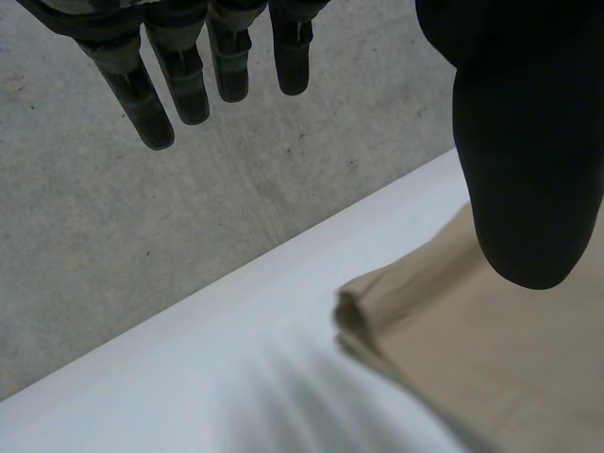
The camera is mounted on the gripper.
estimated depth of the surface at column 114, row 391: 16.2 inches.
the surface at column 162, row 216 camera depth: 24.9 inches.
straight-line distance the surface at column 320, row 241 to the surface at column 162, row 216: 10.7 inches.
